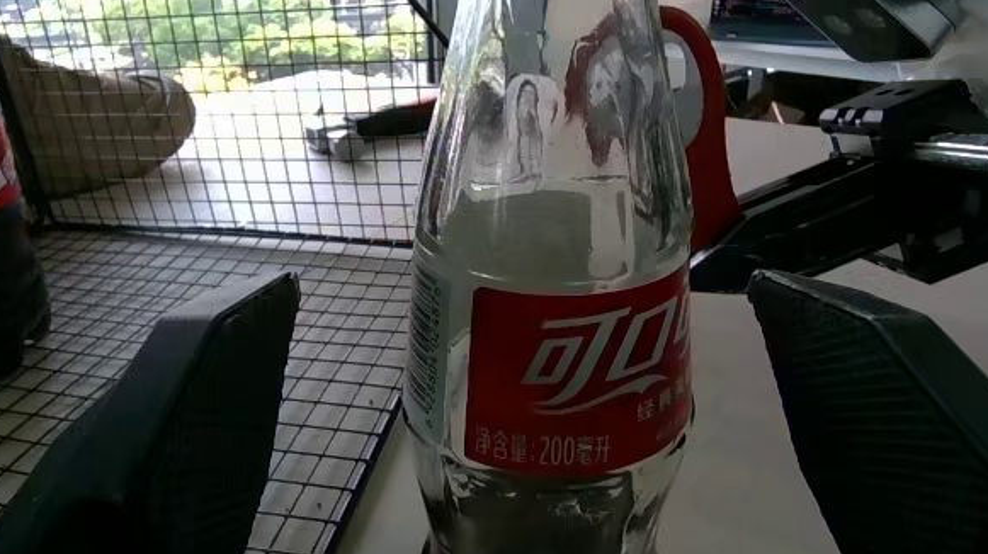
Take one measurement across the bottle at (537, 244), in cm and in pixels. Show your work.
Real size ≈ 4.9 cm
Edges: (414, 244), (689, 244)
Apparent size = 689 - 414 = 275 px
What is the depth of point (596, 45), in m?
0.107
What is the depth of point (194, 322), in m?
0.074
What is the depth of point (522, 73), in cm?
10.8
